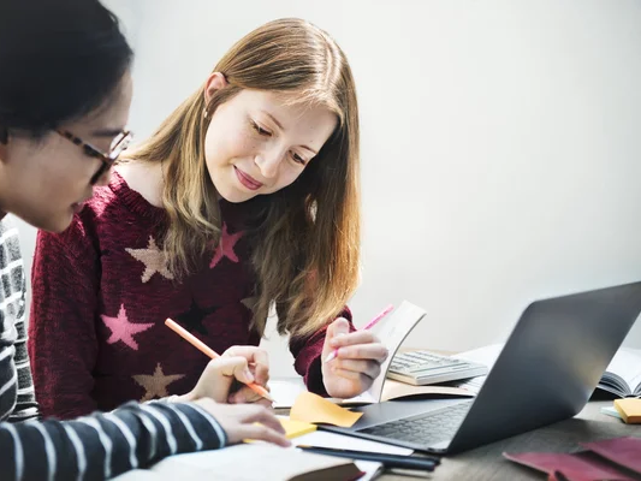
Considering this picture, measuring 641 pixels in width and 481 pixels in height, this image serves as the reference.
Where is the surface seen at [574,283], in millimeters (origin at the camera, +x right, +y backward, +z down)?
(655, -1918, 110)

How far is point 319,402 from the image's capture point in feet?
3.03

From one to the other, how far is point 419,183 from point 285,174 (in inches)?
35.0

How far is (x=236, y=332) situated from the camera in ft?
4.22

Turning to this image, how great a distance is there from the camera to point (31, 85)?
662mm

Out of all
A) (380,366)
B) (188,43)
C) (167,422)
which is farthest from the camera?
(188,43)

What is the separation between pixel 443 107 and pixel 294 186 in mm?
742

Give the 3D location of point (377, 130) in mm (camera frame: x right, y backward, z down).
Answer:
(149, -1969, -291)

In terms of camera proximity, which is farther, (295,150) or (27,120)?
(295,150)

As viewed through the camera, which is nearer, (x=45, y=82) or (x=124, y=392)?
(x=45, y=82)

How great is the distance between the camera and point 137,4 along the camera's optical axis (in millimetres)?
1697

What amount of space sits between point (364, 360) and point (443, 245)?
1.03 metres

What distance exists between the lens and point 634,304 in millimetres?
931

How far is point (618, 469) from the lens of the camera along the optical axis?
0.68 metres

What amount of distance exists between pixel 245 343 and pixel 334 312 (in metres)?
0.17

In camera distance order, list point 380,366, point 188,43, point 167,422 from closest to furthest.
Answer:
point 167,422 < point 380,366 < point 188,43

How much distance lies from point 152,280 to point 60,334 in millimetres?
175

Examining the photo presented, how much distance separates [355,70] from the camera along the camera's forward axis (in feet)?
6.33

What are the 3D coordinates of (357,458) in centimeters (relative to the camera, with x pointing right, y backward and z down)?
(4, -70, 21)

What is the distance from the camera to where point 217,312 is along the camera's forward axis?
1270 mm

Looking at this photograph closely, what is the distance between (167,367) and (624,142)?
128cm

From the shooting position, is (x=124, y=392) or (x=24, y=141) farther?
(x=124, y=392)

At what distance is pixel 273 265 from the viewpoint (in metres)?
1.30
